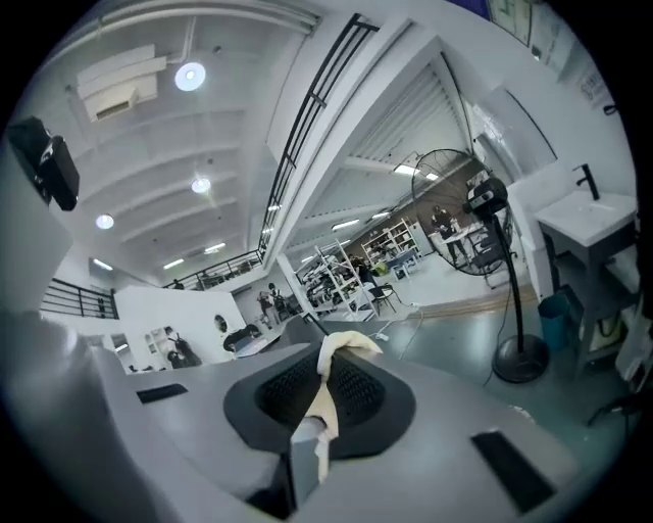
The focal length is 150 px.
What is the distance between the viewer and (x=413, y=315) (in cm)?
204.8

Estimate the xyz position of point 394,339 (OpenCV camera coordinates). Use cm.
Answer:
(83.3, 86.4, 164.8)

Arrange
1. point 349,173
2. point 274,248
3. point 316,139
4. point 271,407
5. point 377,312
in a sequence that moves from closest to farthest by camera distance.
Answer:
point 271,407 < point 316,139 < point 349,173 < point 377,312 < point 274,248

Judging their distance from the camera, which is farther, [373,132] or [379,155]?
[379,155]

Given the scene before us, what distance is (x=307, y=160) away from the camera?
196.3 centimetres

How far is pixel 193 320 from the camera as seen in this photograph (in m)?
3.299

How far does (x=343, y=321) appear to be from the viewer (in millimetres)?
3325

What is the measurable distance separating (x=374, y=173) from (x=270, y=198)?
9.025 feet

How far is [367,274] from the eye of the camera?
4.087 meters

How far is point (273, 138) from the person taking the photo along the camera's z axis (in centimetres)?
287.5

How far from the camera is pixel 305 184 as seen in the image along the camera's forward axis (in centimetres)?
231.8

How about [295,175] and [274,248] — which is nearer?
[295,175]

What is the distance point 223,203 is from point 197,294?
383.6 centimetres

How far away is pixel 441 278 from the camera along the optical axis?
3.014 metres

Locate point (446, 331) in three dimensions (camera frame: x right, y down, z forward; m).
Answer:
(1.226, 0.646, 1.243)

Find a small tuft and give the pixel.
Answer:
[327, 383]

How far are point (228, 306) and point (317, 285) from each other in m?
3.091

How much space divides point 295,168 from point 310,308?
380.9cm
